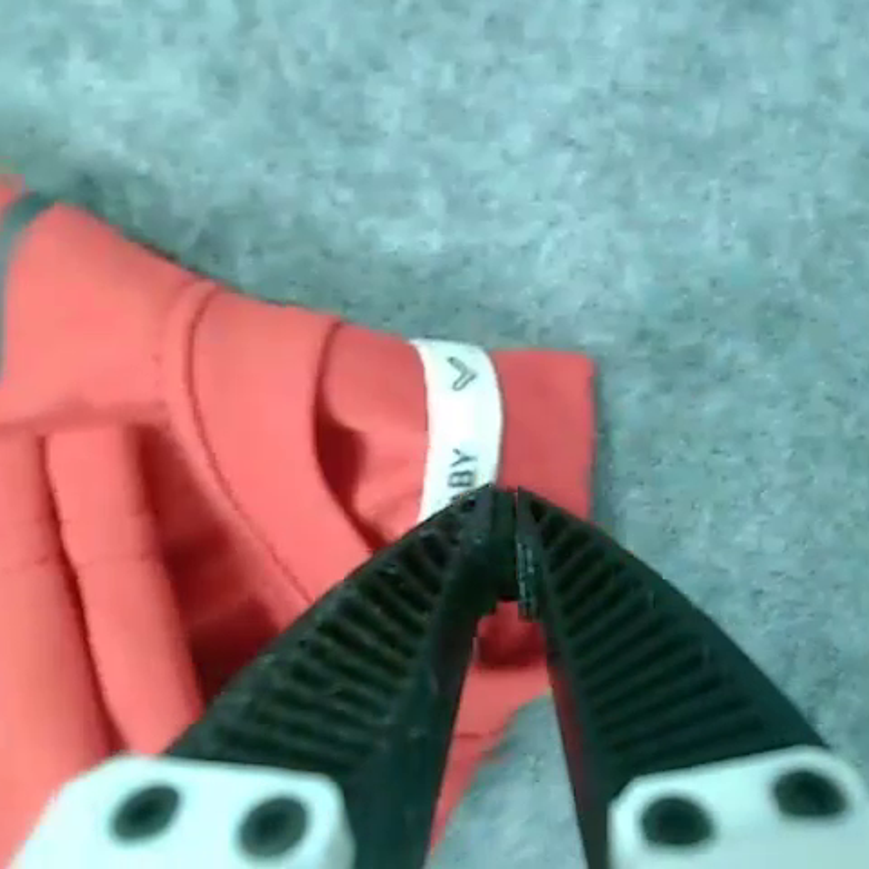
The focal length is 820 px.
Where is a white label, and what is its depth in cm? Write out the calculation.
Location: (458, 437)
Endpoints: (454, 342), (462, 492)
Size in the image = √((462 - 454)² + (492 - 342)²) = 150 px
True size ≈ 2.3 cm
Depth = focal length · true size / size in the image = 820 · 2.3 / 150 = 12.6 cm
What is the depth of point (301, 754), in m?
0.083
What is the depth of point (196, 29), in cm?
11.8
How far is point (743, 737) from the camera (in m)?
0.084
